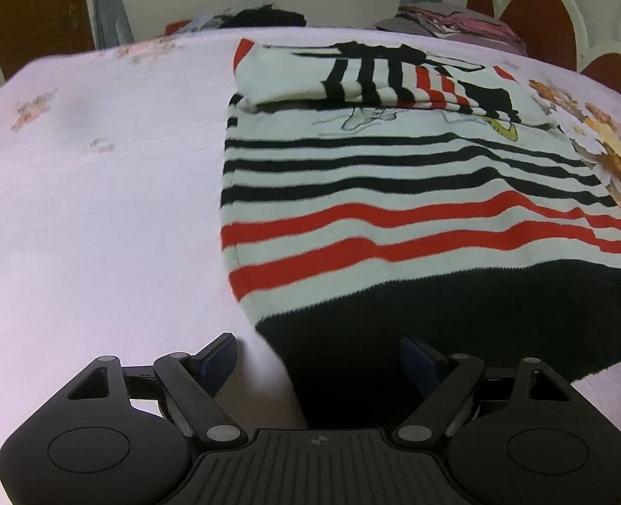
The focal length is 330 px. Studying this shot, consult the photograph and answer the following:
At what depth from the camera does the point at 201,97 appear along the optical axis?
0.342 meters

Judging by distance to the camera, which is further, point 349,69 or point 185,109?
point 349,69

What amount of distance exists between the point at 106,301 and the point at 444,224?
23.5 cm

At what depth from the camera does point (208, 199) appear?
230 mm

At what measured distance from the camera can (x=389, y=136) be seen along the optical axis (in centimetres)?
29.8

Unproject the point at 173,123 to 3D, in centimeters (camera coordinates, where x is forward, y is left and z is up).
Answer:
(30.4, 14.5, 13.6)

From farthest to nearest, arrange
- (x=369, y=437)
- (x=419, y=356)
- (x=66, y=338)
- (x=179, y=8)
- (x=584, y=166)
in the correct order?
1. (x=179, y=8)
2. (x=584, y=166)
3. (x=66, y=338)
4. (x=419, y=356)
5. (x=369, y=437)

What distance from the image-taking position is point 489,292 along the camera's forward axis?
183 mm

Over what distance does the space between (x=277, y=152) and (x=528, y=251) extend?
217 mm

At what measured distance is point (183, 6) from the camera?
1.409 meters

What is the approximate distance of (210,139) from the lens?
0.923 ft

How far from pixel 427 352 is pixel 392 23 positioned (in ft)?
5.414

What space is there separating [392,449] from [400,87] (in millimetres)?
364

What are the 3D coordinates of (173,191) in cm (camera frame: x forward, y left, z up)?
(23.6, 10.7, 4.8)

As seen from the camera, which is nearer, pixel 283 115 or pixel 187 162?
pixel 187 162

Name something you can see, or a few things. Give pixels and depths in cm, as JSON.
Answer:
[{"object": "pink floral bedsheet", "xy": [101, 204], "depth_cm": 22.6}]

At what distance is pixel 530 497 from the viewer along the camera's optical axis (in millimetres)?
34

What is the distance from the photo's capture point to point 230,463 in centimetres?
5.1
